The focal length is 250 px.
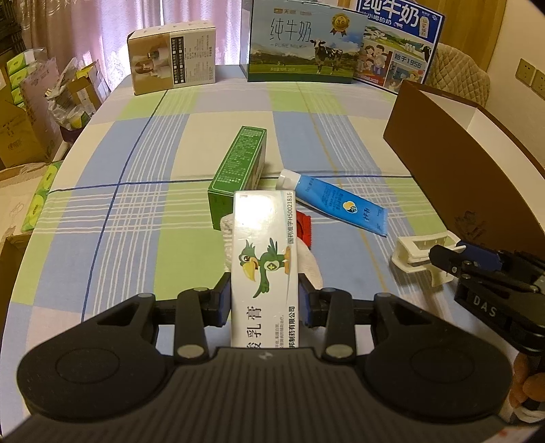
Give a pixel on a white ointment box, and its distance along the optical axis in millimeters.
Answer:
(263,244), 139 millimeters

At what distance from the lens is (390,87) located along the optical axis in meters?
0.554

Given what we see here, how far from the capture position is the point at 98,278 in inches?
7.88

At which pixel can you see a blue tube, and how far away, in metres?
[340, 205], 0.277 metres

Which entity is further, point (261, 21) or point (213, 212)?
point (261, 21)

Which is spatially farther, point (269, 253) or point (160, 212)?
point (160, 212)

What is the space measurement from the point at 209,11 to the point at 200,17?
2.35 inches

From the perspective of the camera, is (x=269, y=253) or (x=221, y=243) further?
(x=221, y=243)

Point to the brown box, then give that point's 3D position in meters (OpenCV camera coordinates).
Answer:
(442, 164), at (0.230, -0.069, 0.270)

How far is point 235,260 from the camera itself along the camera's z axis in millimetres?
136

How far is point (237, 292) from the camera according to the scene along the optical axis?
5.11 inches

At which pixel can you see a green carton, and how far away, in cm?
(239, 170), 23.0 cm

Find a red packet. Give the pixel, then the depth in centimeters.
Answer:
(304, 228), 25.3 centimeters

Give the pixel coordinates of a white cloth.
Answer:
[308,265]

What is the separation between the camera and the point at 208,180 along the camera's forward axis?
0.969 feet

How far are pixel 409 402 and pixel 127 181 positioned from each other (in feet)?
1.089

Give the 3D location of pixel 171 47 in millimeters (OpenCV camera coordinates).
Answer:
(-184, -326, 386)

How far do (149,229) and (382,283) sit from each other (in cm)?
24.0

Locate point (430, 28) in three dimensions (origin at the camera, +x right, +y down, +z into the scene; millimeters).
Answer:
(394, -454, 386)

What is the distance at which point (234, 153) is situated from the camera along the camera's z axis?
0.805ft

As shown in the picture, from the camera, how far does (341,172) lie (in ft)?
1.063

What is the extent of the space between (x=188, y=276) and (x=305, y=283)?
0.427ft

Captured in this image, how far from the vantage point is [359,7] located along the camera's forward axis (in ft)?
1.416
